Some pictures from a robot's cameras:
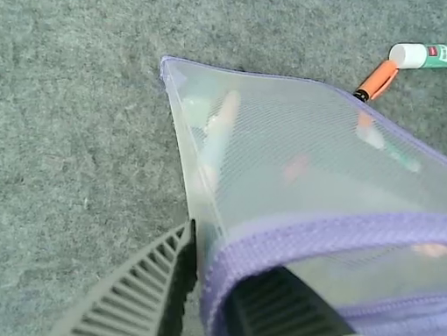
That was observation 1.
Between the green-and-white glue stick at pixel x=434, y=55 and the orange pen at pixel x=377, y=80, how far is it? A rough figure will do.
Roughly 5 cm
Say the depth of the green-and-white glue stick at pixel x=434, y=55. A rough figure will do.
Roughly 32 cm
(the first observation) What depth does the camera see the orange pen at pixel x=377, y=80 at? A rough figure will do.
Roughly 32 cm
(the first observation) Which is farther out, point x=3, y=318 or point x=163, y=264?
Point x=3, y=318
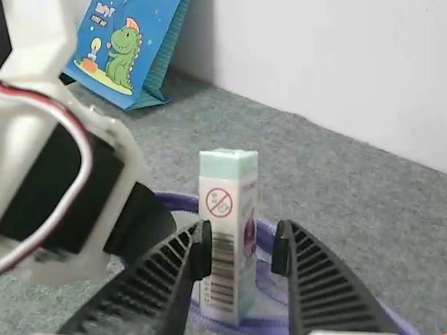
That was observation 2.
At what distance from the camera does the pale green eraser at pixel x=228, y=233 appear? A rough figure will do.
Roughly 14 cm
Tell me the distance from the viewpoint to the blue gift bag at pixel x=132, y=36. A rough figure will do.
Roughly 57 cm
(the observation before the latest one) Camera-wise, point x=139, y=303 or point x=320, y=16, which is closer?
Point x=139, y=303
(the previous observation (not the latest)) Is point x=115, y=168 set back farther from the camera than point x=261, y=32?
No
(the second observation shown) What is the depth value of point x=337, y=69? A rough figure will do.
Roughly 48 cm
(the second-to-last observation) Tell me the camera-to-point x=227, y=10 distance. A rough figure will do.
Roughly 30 cm
